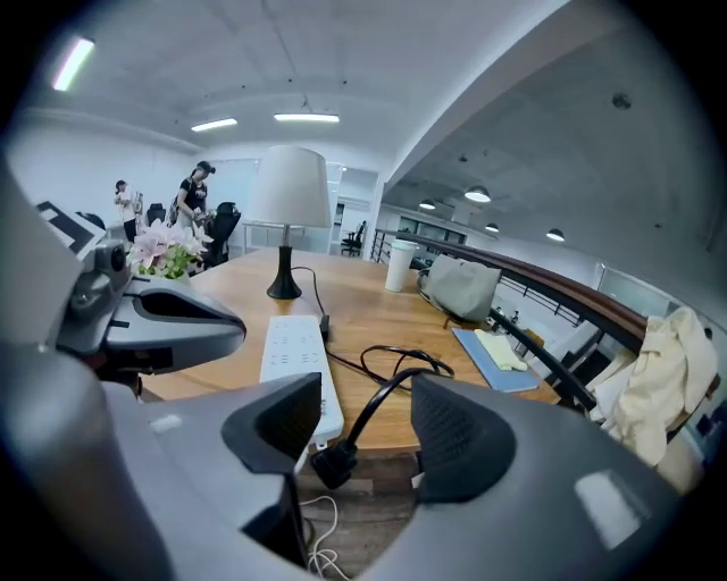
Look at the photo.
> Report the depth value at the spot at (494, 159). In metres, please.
It's about 2.448 metres away.
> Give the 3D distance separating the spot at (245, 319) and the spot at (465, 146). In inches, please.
163.7 inches
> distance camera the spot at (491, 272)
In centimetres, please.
Maybe 42.0 centimetres.
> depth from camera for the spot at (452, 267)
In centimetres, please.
Estimated at 55.3 centimetres.
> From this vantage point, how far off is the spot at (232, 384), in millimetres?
The spot at (232, 384) sits about 186 millimetres away.
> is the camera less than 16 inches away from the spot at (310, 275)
nope
